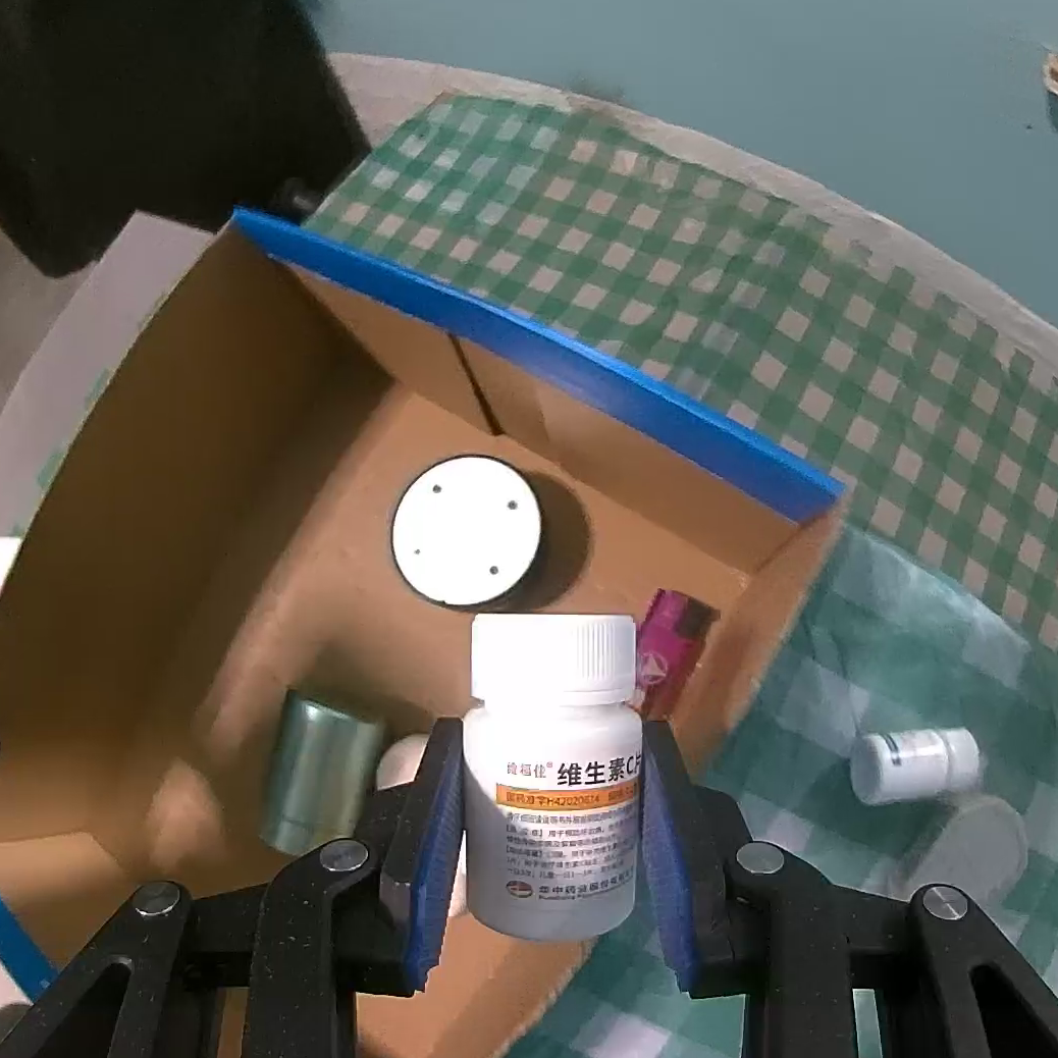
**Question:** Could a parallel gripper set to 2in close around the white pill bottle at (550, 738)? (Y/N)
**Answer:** Y.

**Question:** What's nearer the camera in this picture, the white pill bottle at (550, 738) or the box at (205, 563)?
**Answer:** The white pill bottle.

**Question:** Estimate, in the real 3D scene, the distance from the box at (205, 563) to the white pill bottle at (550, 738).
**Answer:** 24.4cm.

